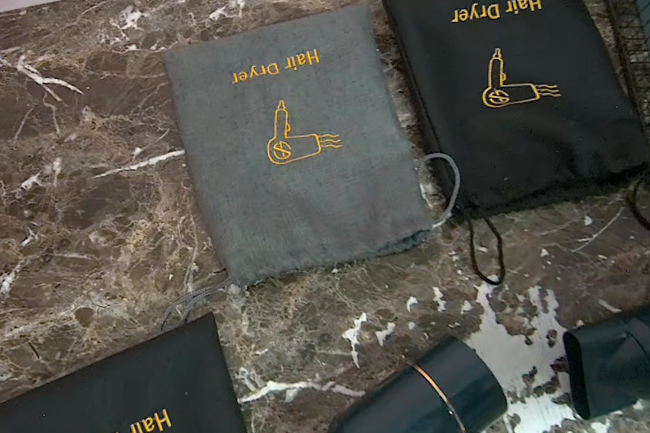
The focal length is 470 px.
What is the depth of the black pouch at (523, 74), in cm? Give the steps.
Physical size ≈ 19.7 cm
Edges: (418, 108), (606, 49)
Size in the image = √((606 − 418)² + (108 − 49)²) = 197 px
Distance from the camera = focal length × physical size ÷ size in the image = 470 × 19.7 ÷ 197 = 47.0 cm
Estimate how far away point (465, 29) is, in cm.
45.9
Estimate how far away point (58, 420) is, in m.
0.376
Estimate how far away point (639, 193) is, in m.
0.432
